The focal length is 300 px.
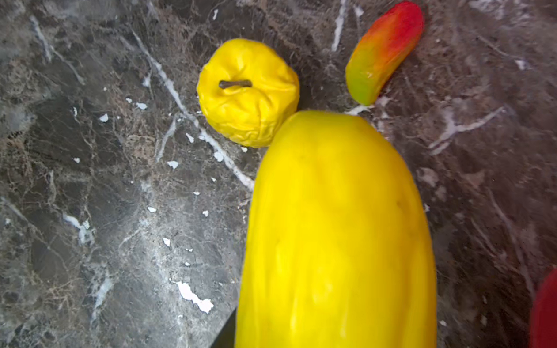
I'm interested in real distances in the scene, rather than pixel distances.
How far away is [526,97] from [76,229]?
36.7cm

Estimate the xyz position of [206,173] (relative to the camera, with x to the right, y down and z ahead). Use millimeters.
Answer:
(-54, -1, 242)

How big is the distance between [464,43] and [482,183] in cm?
11.2

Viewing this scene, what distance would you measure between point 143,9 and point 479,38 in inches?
11.57

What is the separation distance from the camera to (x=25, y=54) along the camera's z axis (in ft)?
0.90

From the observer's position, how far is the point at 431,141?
0.730ft

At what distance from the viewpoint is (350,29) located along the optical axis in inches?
9.56

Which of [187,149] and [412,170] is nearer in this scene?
[412,170]

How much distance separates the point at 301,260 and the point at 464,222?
0.644 ft

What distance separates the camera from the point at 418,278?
0.237 ft

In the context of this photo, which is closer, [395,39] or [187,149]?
[395,39]

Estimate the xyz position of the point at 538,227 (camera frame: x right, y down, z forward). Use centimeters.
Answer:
(19.5, 3.8, 20.4)

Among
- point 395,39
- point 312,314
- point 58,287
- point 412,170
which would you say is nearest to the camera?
point 312,314

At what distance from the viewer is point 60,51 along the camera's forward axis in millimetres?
272

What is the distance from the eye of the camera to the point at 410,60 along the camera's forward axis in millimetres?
232

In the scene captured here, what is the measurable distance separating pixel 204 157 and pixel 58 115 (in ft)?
0.42

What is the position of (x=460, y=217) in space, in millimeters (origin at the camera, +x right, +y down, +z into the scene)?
(138, 31, 213)

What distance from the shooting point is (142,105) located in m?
0.26

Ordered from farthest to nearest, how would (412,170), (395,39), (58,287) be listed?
(58,287), (412,170), (395,39)

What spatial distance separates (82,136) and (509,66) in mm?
355

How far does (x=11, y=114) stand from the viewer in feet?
0.88

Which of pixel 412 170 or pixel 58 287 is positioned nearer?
pixel 412 170

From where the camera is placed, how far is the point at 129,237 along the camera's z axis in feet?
0.80
